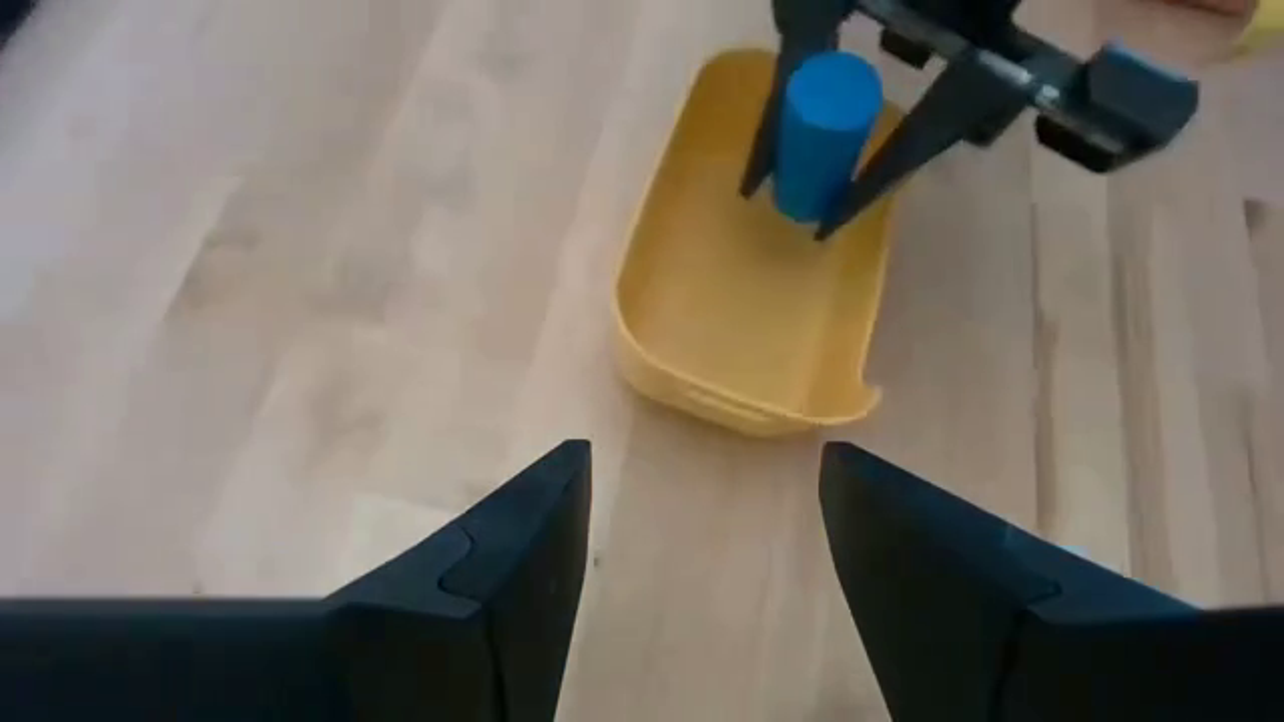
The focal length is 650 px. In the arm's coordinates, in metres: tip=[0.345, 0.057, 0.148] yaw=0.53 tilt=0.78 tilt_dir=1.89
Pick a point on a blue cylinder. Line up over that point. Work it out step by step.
Blue cylinder: at (823, 133)
Spot straight below the gripper: (594, 576)
Error right in the image: about 0.056 m
Error up in the image: about 0.128 m
Image right, in the arm's axes = (cos(yaw), sin(yaw)) = (cos(0.53), sin(0.53)) = (0.863, 0.506)
Image up, in the arm's axes = (-sin(yaw), cos(yaw)) = (-0.506, 0.863)
Move = error right * image right + error up * image up = 0.056 * (0.863, 0.506) + 0.128 * (-0.506, 0.863) = (-0.016, 0.139) m
Target = tip + move = (0.345, 0.057) + (-0.016, 0.139) = (0.329, 0.196) m
Length of the move = sqrt((-0.016)^2 + 0.139^2) = 0.140 m
Lined up already (within 0.02 m)? 0.140 >= 0.02, so no
